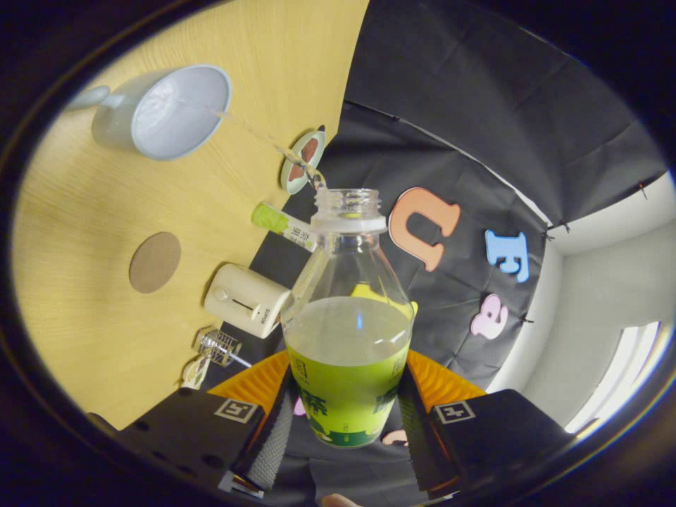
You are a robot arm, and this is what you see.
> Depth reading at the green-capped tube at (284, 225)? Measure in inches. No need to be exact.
20 inches
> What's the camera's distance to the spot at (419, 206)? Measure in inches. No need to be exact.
32 inches
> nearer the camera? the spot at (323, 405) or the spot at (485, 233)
The spot at (323, 405)
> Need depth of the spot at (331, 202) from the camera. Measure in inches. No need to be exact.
4 inches
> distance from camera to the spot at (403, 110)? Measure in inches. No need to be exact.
29 inches
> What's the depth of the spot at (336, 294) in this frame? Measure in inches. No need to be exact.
4 inches
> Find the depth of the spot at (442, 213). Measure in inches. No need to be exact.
32 inches
